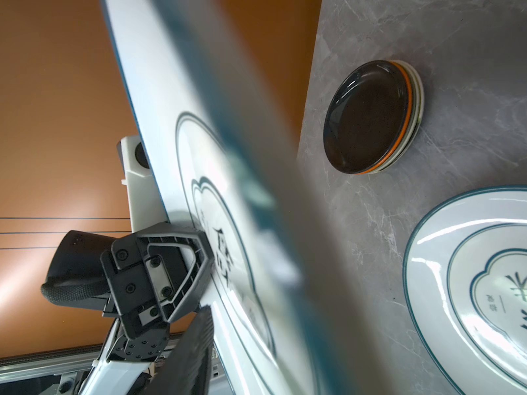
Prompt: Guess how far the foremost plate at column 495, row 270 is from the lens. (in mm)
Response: 191 mm.

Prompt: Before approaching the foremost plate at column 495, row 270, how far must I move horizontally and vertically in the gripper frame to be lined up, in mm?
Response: Right by 201 mm, then down by 56 mm.

